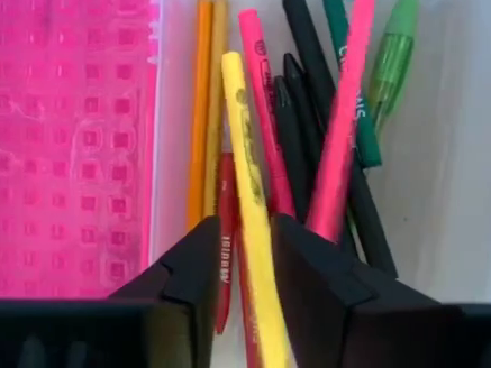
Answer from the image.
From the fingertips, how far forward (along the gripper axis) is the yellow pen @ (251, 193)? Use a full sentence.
Along the gripper's pointing direction, the yellow pen @ (251, 193) lies ahead of the fingertips by 1.8 cm.

